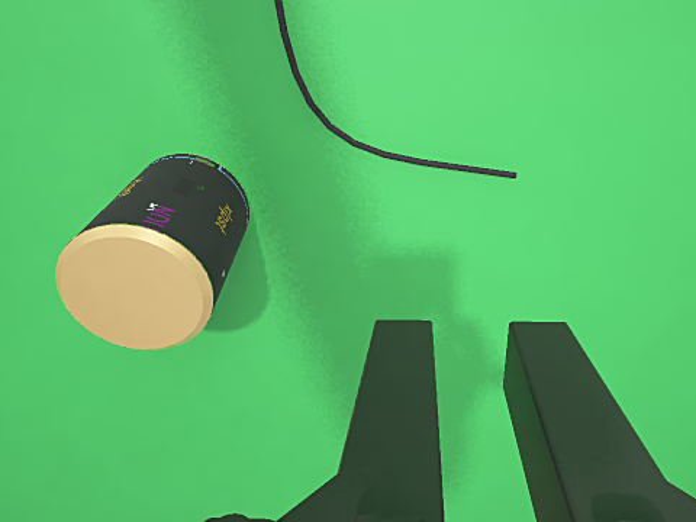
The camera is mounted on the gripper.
Operator: Camera distance of pixel (611, 205)? Use mm.
Robot: 350
Operator: what is distance of the can at pixel (155, 254) to the camera
Use mm.
Robot: 249
Operator: Estimate the distance from the camera to pixel (308, 76). Use mm.
Robot: 313
Operator: Pick the farther one: pixel (134, 195) or pixel (425, 264).
Robot: pixel (425, 264)
Operator: What distance separates pixel (672, 231) from the camera? Use mm.
Robot: 359
Operator: How far from the camera would you say pixel (487, 199) is? Use mm.
Robot: 350
Operator: How far is pixel (648, 70) from me, looking through this camera? Use mm.
Robot: 304
